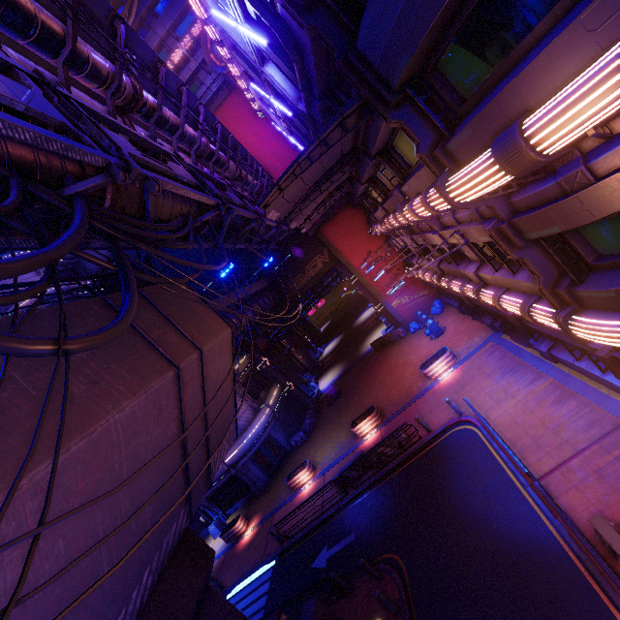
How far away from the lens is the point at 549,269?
26.3 ft

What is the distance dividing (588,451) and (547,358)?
4.88m

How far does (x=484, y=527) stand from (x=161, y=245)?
530 inches

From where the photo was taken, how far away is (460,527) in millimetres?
11266

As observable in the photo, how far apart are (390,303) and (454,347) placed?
341 inches

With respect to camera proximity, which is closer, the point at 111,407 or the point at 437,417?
the point at 111,407

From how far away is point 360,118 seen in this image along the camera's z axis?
30.5 feet

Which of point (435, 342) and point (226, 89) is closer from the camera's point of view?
point (435, 342)

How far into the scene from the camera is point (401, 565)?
1188cm

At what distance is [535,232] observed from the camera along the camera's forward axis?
7.07m

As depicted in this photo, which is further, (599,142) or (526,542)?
(526,542)

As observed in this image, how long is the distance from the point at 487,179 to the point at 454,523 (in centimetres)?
1197

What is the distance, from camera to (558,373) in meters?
12.9

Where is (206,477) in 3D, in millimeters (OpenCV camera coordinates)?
(-3458, 5601, 10391)

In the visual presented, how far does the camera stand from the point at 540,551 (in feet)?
29.4

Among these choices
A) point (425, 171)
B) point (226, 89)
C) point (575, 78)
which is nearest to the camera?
point (575, 78)

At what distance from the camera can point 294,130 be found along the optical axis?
1883 centimetres

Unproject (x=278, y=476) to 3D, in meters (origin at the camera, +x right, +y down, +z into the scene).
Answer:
(-2.66, 14.05, 26.22)

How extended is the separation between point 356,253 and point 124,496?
80.8 feet

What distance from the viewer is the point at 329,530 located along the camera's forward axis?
1647cm

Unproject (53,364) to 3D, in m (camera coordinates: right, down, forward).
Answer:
(-4.80, 1.02, 5.80)

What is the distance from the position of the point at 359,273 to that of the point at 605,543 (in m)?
22.5

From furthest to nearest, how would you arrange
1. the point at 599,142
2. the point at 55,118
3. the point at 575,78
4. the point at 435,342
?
the point at 435,342, the point at 599,142, the point at 55,118, the point at 575,78
